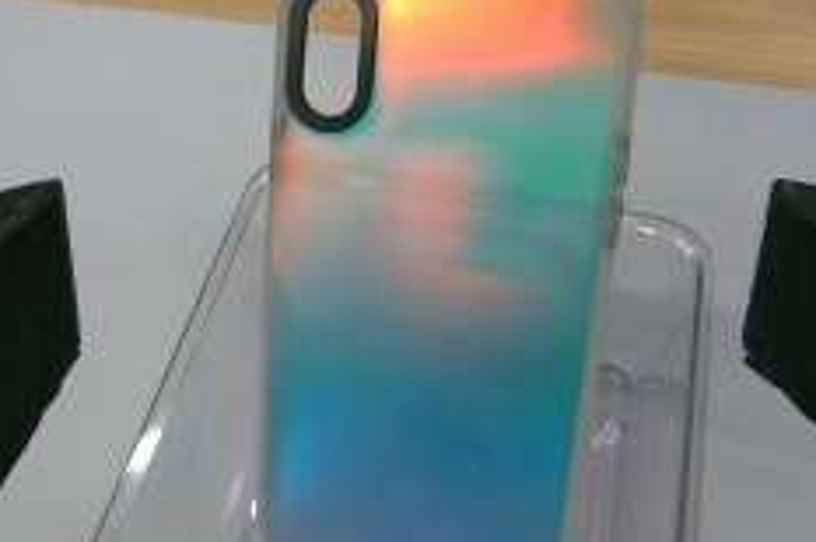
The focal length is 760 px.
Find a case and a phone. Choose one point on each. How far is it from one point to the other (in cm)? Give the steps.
Case: pixel (176, 536), depth ≈ 20.1 cm
Phone: pixel (443, 183), depth ≈ 15.3 cm
Difference across the image ≈ 11.5 cm
Depth difference = 20.1 - 15.3 = 4.8 cm
Distance = sqrt(difference across the image^2 + depth difference^2) = sqrt(11.5^2 + 4.8^2) = 12.5 cm
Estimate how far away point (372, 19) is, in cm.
15.2
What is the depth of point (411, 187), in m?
0.15
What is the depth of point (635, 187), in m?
0.24
